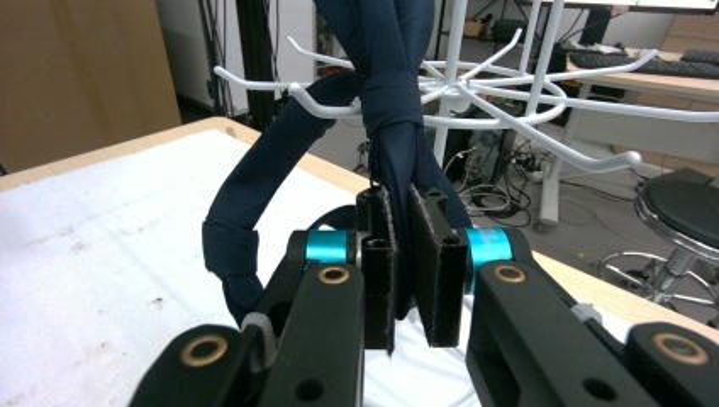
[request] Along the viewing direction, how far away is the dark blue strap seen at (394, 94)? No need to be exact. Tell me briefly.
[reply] Depth: 0.1 m.
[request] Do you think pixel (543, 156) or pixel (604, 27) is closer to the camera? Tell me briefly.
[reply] Should be pixel (604, 27).
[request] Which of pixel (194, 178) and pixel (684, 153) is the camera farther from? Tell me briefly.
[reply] Probably pixel (684, 153).
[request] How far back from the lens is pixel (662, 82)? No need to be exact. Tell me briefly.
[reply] About 1.1 m.
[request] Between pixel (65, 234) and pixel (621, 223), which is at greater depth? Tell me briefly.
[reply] pixel (621, 223)
